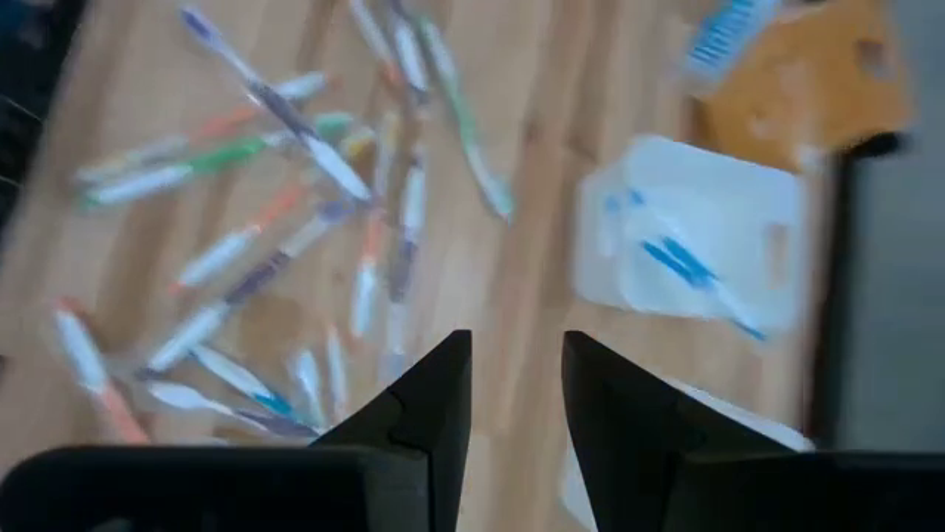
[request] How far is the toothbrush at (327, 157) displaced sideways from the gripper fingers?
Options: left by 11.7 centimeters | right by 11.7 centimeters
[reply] left by 11.7 centimeters
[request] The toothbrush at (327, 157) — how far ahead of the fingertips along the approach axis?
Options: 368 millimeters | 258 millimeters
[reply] 258 millimeters
